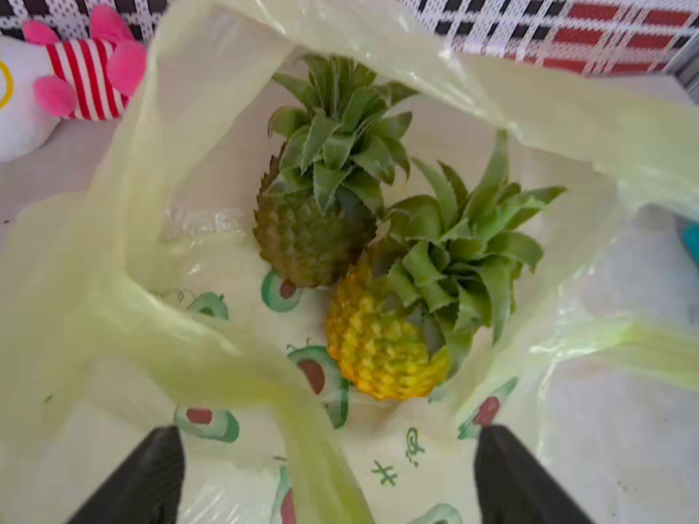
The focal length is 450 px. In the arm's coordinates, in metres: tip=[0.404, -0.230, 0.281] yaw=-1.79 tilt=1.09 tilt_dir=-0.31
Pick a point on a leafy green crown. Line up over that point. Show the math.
Leafy green crown: pixel (343, 150)
Going straight down, the gripper lands at: (262, 508)
Gap right in the image ≈ 0.022 m
Gap up in the image ≈ 0.143 m
Image right, in the arm's axes = (cos(yaw), sin(yaw)) = (cos(-1.79), sin(-1.79)) = (-0.217, -0.976)
Image up, in the arm's axes = (-sin(yaw), cos(yaw)) = (0.976, -0.217)
Move = gap right × image right + gap up × image up = 0.022 × (-0.217, -0.976) + 0.143 × (0.976, -0.217) = (0.135, -0.053) m
Target = tip + move = (0.404, -0.230) + (0.135, -0.053) = (0.539, -0.283) m
Length of the move = √(0.135² + (-0.053)²) = 0.145 m
Already lined up (within 0.02 m)? 0.145 ≥ 0.02, so no
